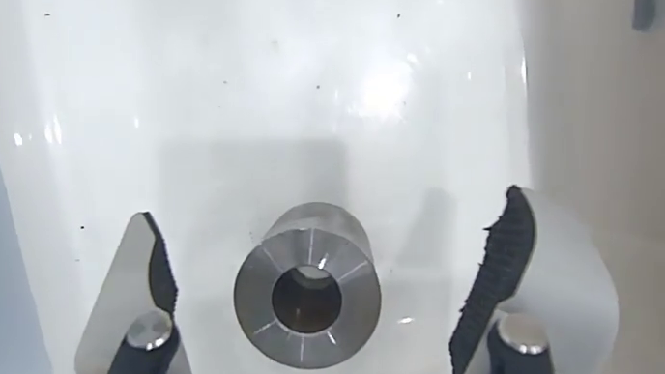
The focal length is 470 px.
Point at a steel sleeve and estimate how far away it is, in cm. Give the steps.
Position in the image: (305, 299)
Edge pixels: (259, 244), (370, 336)
Size in the image = √((370 - 259)² + (336 - 244)²) = 144 px
True size ≈ 3.6 cm
Distance = focal length · true size / size in the image = 470 · 3.6 / 144 = 11.8 cm
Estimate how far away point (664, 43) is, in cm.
9.5
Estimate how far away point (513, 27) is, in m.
0.15
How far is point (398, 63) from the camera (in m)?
0.15
